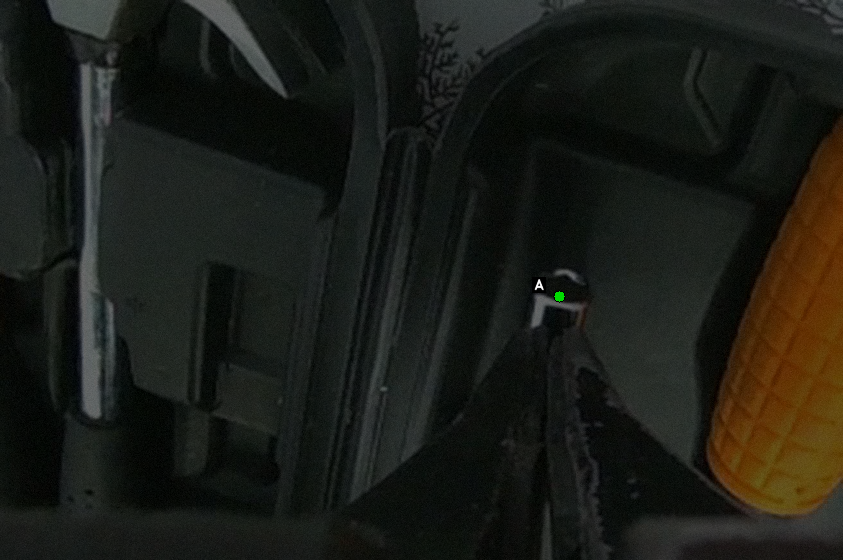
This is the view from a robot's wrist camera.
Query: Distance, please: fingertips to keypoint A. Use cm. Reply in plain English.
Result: That's about 0.9 cm.
